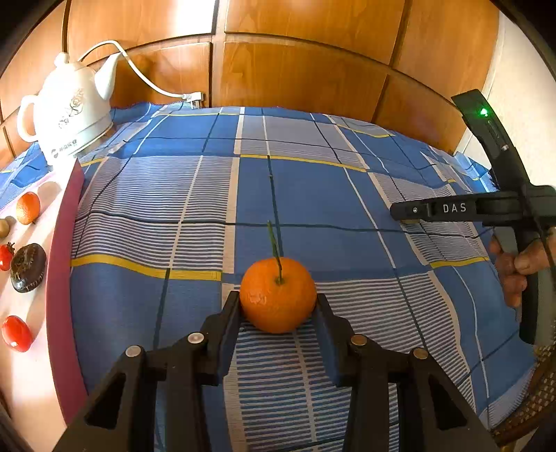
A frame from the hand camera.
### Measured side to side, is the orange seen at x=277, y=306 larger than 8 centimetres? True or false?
false

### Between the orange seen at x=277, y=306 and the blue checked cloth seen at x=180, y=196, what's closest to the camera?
the orange

